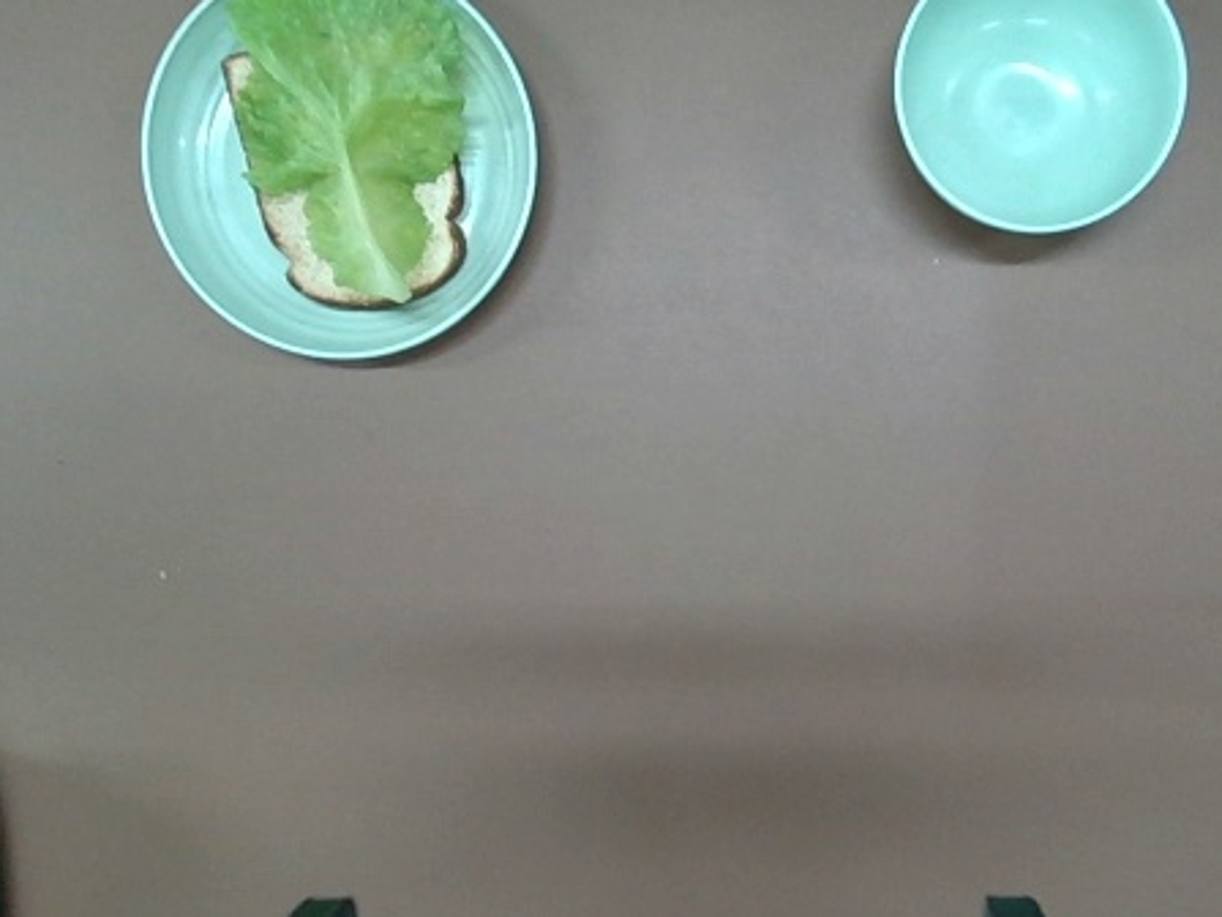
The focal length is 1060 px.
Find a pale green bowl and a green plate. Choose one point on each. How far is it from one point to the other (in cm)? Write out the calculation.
Pale green bowl: pixel (1043, 53), depth ≈ 52.2 cm
Green plate: pixel (195, 162), depth ≈ 53.2 cm
Difference across the image ≈ 43.0 cm
Depth difference = 53.2 − 52.2 = 1.0 cm
Distance = √(difference across the image² + depth difference²) = √(43.0² + 1.0²) = 43.0 cm
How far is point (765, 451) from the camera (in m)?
0.554
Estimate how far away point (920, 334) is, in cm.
54.7
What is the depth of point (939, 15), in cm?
50.5
